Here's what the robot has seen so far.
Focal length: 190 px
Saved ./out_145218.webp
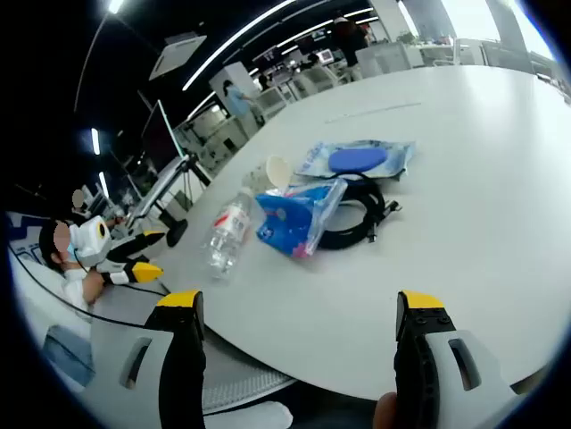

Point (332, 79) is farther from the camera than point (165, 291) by one hundred ninety-four centimetres.
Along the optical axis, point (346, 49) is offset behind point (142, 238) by one hundred fifty-three centimetres.
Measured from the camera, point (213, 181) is sixty-eight centimetres away.
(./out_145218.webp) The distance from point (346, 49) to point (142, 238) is two hundred eighty-six centimetres.
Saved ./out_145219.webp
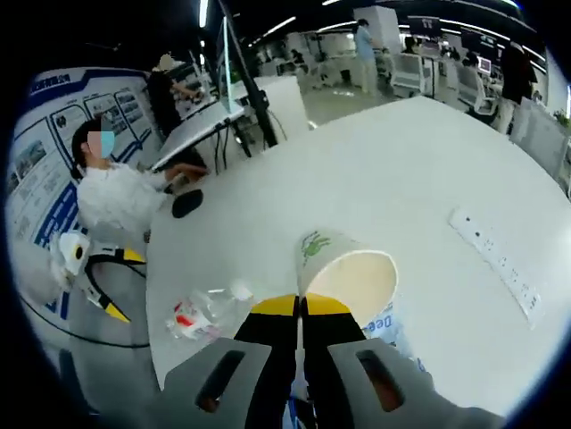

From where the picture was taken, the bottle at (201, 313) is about nineteen centimetres away.
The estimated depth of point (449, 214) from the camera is twenty-five centimetres.
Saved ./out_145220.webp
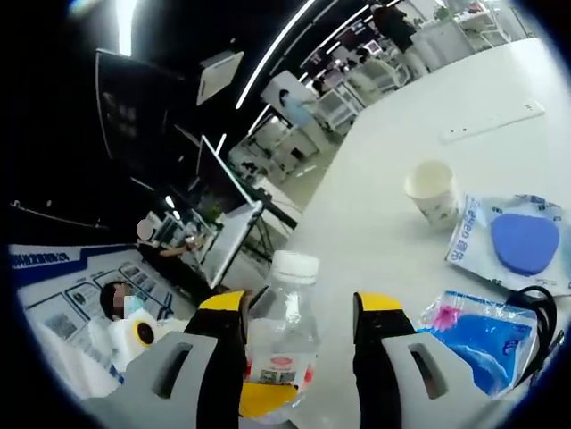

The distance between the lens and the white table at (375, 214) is thirty-six centimetres.
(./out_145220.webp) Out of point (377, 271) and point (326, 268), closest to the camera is point (377, 271).
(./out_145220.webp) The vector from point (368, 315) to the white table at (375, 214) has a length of thirty-one centimetres.
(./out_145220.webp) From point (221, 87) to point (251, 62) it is one hundred six centimetres.
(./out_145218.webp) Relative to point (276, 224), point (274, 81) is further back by two hundred forty-five centimetres.
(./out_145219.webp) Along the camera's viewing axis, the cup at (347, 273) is fourteen centimetres out.
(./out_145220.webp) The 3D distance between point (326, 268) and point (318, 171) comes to three hundred thirteen centimetres.
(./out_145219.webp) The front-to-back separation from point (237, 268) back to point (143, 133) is two hundred thirty-four centimetres.
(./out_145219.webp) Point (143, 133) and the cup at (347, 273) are four hundred twenty-seven centimetres apart.
